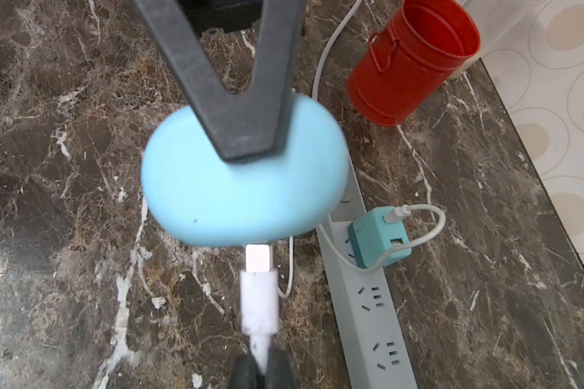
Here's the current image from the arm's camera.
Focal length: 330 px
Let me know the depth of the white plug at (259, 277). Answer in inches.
3.8 in
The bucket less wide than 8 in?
yes
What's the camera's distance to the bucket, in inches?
13.5 in
